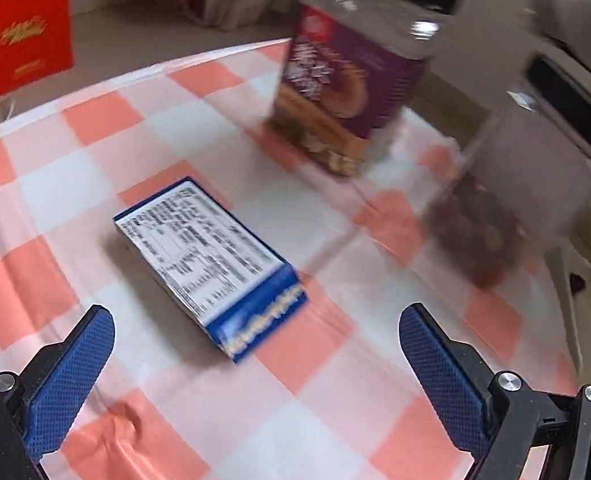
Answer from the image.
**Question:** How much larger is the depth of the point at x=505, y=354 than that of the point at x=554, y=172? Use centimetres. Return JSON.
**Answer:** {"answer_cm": 4.2}

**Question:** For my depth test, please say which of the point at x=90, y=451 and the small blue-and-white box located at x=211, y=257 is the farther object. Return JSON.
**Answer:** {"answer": "small blue-and-white box located at x=211, y=257"}

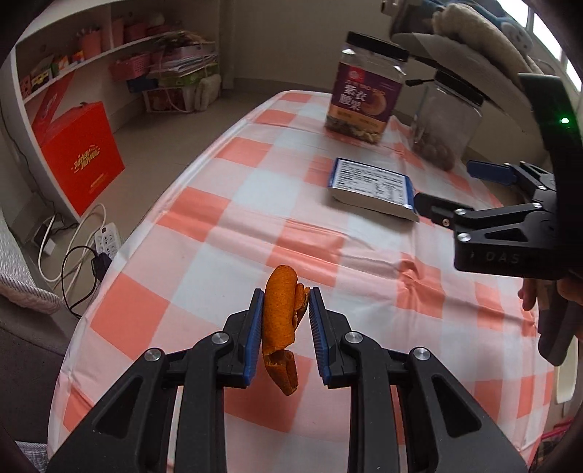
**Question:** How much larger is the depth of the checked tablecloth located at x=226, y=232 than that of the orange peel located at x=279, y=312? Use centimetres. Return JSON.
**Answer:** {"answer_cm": 9.2}

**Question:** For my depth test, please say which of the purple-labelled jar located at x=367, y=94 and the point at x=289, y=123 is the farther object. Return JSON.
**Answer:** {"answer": "point at x=289, y=123"}

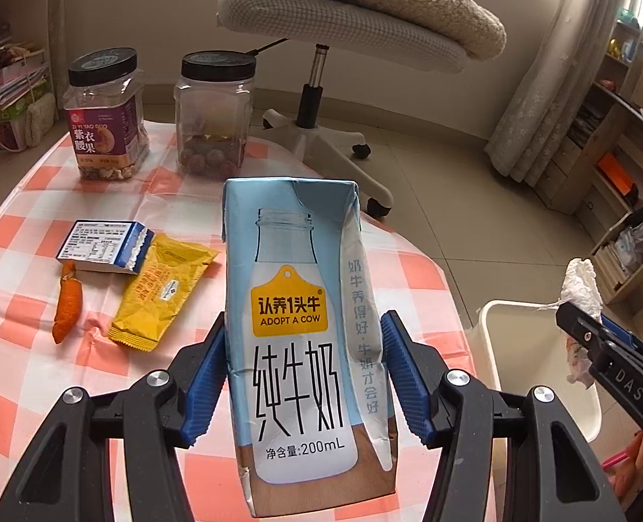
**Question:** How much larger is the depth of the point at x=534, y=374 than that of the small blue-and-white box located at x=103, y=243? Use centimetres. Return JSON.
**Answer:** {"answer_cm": 16.5}

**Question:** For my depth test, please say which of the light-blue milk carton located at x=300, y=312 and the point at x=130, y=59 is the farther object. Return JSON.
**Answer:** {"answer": "point at x=130, y=59"}

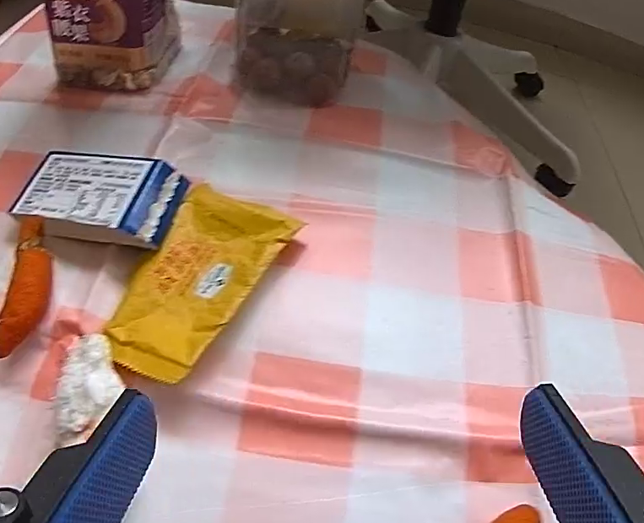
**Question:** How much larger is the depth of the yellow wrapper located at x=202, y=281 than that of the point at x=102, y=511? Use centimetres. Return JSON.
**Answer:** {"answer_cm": 19.7}

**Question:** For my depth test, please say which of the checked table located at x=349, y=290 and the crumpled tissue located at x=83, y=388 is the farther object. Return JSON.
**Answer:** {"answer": "checked table"}

